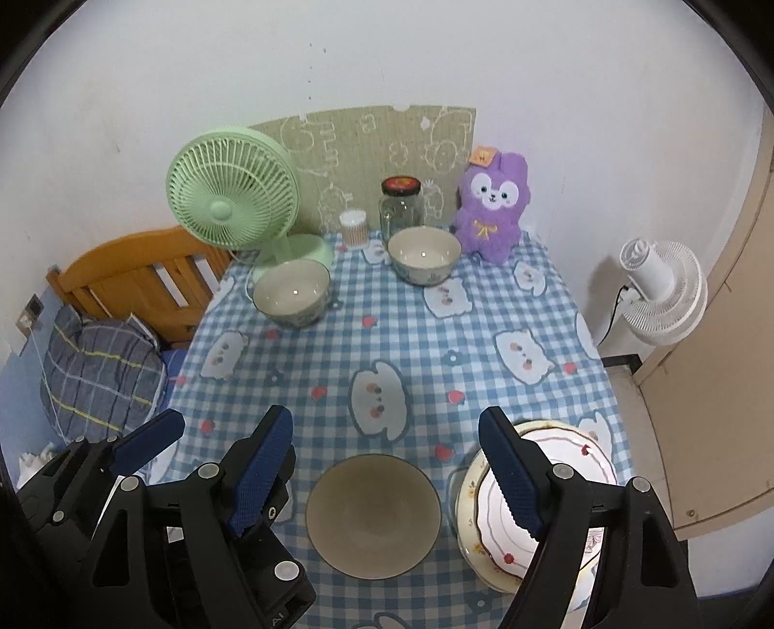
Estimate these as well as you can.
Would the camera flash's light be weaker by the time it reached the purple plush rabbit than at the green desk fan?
yes
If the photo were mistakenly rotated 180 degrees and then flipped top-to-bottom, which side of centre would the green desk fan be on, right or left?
right
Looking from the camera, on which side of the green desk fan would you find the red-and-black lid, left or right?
right
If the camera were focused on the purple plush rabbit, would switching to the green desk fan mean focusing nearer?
yes
